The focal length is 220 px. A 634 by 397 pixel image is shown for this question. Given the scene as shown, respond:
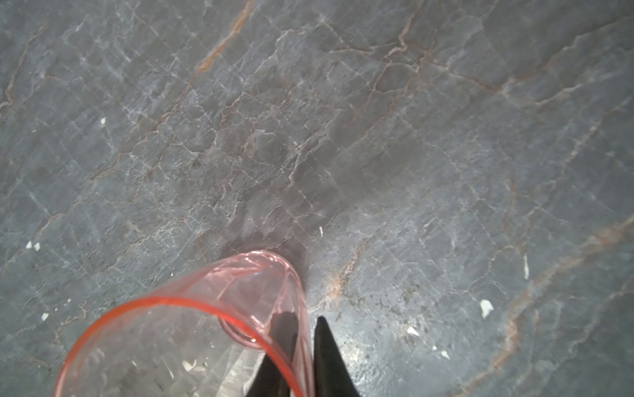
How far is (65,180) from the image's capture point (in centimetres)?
16.8

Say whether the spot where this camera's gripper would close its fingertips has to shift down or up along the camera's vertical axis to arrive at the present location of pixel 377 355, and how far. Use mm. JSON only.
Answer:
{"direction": "down", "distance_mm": 49}

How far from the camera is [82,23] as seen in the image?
0.529 ft

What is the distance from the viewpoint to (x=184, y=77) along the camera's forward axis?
0.155 metres

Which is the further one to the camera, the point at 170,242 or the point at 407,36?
the point at 170,242

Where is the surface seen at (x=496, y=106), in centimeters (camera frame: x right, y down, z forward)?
(11.9, -5.3, 13.6)

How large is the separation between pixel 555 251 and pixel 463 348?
7.9 centimetres

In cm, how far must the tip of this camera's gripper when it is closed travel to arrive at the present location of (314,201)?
7.4

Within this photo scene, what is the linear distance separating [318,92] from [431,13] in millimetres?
82

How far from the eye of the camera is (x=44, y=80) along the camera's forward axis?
167mm

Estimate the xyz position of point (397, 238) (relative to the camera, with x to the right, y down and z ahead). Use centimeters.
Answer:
(6.2, 2.4, 14.5)

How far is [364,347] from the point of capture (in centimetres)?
15.0

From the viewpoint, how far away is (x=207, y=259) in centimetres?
15.9

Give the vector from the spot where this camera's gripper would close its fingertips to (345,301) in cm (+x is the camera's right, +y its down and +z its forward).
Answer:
(3.0, 1.4, 5.6)

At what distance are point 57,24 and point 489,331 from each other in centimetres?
36.1

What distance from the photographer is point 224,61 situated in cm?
15.2

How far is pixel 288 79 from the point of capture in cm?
14.8

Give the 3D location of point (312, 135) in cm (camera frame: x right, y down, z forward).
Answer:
(0.6, -3.9, 14.8)

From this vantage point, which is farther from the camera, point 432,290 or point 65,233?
point 65,233

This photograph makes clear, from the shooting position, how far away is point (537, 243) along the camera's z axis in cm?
13.6

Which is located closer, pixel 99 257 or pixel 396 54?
pixel 396 54

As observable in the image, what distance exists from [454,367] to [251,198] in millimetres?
170

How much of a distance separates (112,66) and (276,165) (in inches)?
5.42

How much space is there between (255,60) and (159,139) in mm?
86

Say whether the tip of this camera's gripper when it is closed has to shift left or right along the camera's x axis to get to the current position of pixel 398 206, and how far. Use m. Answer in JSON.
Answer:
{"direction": "right", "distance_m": 0.063}
